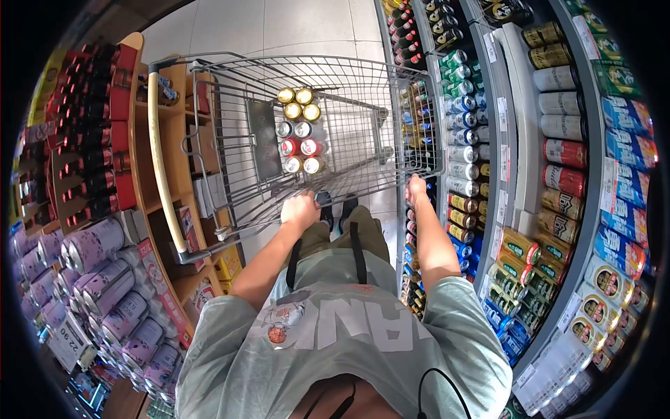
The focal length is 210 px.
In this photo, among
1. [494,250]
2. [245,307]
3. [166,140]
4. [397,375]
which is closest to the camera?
[397,375]

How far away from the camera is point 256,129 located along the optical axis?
58.8cm

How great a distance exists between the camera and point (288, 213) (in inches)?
21.17

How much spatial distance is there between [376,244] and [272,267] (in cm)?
37.0

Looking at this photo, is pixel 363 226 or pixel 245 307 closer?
pixel 245 307

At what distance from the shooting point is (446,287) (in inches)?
12.67

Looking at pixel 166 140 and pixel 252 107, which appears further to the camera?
pixel 166 140

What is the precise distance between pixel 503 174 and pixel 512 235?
0.613 ft

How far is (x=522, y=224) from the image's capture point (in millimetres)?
474

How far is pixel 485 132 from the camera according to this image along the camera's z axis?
622 millimetres

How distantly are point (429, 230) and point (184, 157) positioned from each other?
3.404 feet

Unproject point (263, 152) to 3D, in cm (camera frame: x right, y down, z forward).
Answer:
(-23.2, -20.3, 62.6)

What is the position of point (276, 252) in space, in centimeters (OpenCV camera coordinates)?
(-13.4, 7.8, 45.6)

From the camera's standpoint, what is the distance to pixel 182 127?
2.488 ft

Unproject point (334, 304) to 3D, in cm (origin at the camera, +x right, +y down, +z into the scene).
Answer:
(-0.4, 14.2, 32.7)

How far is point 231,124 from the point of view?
1167mm

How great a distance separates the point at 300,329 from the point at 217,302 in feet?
0.567

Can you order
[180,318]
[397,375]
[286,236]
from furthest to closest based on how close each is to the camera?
[180,318], [286,236], [397,375]

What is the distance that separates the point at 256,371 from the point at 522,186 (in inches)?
30.51

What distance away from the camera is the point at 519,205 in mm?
495

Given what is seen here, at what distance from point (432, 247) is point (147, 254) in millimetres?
875

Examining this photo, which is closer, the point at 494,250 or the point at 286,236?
the point at 286,236

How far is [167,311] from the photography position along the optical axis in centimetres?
56.4
